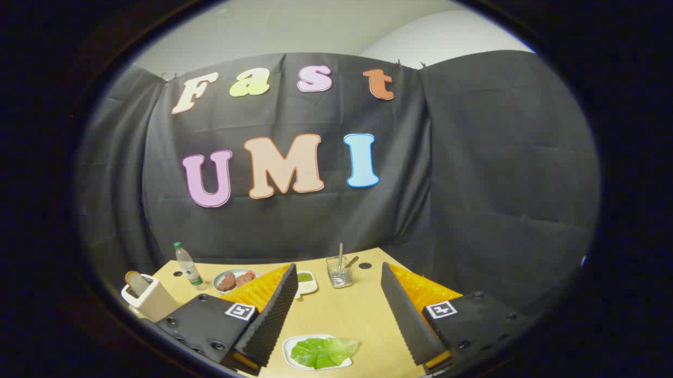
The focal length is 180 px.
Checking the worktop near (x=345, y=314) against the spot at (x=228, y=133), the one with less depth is the worktop near (x=345, y=314).
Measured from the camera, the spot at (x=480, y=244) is 636 mm away.
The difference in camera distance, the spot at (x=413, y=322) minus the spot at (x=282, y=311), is -27 mm.
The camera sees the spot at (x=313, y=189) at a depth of 892 mm.
